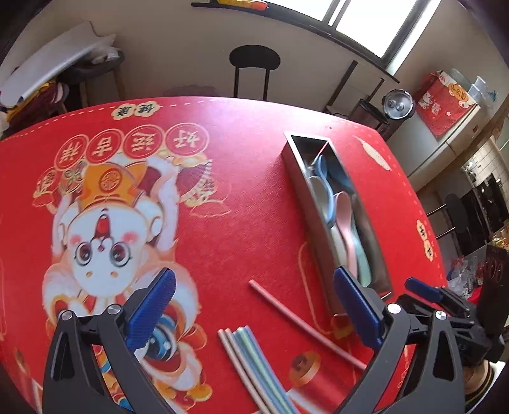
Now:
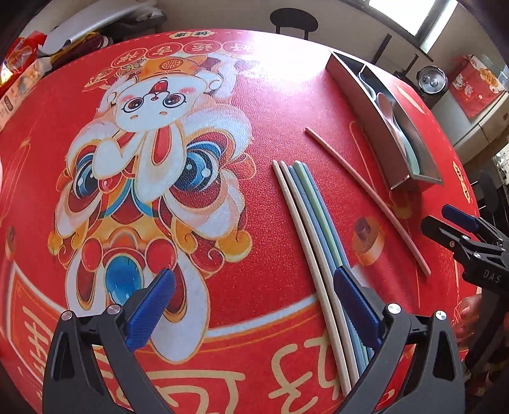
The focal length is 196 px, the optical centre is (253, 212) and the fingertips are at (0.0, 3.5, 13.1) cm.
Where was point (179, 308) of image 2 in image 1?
out of view
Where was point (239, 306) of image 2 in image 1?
out of view
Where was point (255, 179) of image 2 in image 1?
[207, 347]
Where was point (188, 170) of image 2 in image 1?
[153, 343]
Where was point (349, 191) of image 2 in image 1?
[289, 337]
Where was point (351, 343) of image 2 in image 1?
out of view
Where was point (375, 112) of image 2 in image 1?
[323, 234]
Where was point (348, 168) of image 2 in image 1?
[289, 317]
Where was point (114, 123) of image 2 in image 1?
[73, 278]
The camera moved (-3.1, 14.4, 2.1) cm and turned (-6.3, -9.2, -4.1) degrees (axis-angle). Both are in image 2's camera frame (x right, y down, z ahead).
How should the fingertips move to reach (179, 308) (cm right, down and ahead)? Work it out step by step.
Same point in image 1: out of view, so can't triangulate
Depth by eye ≈ 11.6 cm
Right of the camera ≈ -5.1 cm
Down from the camera ≈ 6.6 cm
Offset = (right, down, depth) - fingertips = (-5.1, 6.6, 11.6) - (0.0, 3.5, 13.1) = (-5.1, 3.1, -1.5) cm
Is that point where the fingertips would close? no
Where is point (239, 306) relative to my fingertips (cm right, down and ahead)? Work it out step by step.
Same point in image 1: out of view, so can't triangulate
Depth by eye ≈ 12.3 cm
Right of the camera ≈ -1.0 cm
Down from the camera ≈ 6.4 cm
Offset = (right, down, depth) - fingertips = (-1.0, 6.4, 12.3) - (0.0, 3.5, 13.1) = (-1.0, 2.9, -0.8) cm
Is that point where the fingertips would close? no
